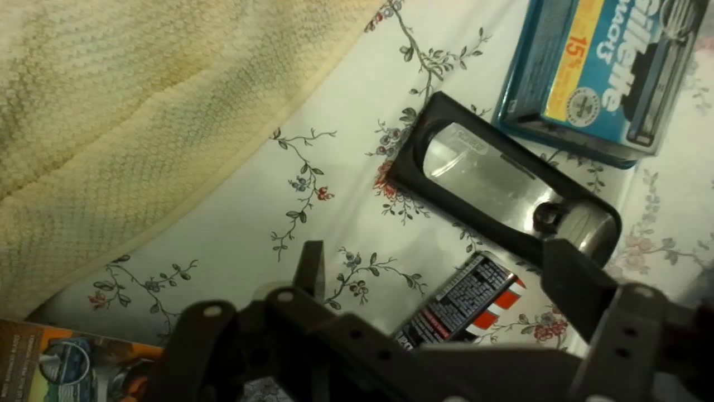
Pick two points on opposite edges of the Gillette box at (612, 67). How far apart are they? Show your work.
Actual span: about 9.3 cm
Opposite edges: (519, 38), (679, 89)
Span in the image = sqrt((679 - 519)^2 + (89 - 38)^2) = 168 px
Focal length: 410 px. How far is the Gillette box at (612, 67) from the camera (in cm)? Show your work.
Distance from the camera = focal length * actual span / span in the image = 410 * 9.3 / 168 = 22.7 cm
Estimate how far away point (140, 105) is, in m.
0.19
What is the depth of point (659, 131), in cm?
23.4
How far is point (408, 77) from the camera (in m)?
0.23
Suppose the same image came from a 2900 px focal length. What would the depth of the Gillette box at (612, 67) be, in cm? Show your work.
Distance from the camera = focal length * actual span / span in the image = 2900 * 9.3 / 168 = 160.5 cm
